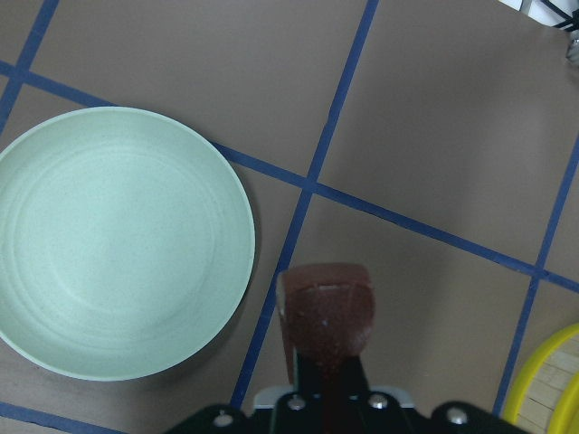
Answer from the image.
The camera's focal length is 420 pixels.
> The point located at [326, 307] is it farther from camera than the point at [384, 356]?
No
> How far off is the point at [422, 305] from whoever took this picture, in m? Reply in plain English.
It's roughly 0.383 meters from the lens.
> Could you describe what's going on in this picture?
A gripper reaches in from the bottom over a tan surface crossed by blue lines, with a glossy reddish-brown item at its tip. An empty pale plate sits on the left, and part of a round, yellow-rimmed object shows at the lower right.
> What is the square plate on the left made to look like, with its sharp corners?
The plate on the left is actually round, with no corners.
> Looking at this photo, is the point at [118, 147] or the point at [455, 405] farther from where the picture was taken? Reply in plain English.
the point at [118, 147]
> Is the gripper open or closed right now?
Closed on an object
